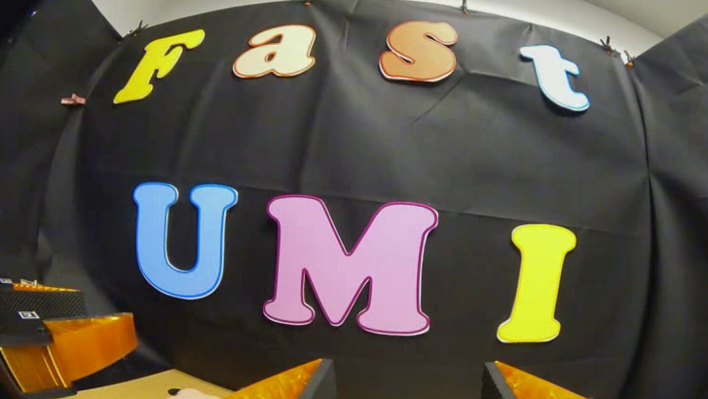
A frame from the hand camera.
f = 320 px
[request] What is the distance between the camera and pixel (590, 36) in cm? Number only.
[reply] 86.4
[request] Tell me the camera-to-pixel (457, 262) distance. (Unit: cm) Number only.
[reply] 61.2
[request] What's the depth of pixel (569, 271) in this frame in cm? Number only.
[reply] 57.9
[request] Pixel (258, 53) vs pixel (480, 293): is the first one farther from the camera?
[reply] yes
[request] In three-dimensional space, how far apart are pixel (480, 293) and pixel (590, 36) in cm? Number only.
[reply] 129.2
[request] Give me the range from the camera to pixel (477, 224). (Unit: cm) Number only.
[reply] 62.7
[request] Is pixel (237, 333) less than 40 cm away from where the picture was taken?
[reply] no
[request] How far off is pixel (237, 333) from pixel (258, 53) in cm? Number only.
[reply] 87.3
